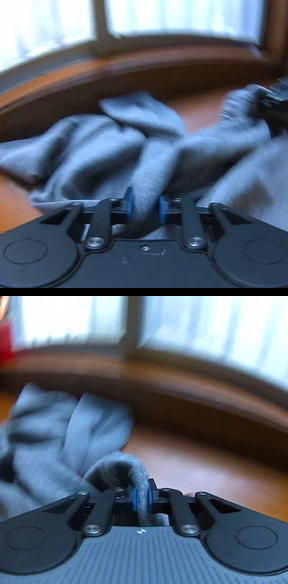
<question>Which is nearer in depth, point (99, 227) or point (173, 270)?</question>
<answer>Should be point (173, 270).</answer>
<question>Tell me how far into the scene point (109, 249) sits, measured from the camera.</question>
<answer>It's 2.1 in away.</answer>
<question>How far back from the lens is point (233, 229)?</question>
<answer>The camera is 2.3 in from point (233, 229).</answer>
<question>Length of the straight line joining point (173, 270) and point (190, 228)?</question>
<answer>Best guess: 1.0 in.</answer>
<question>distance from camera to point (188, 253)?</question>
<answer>The camera is 1.9 in from point (188, 253).</answer>
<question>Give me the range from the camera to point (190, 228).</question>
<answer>I'd say 2.6 in.</answer>
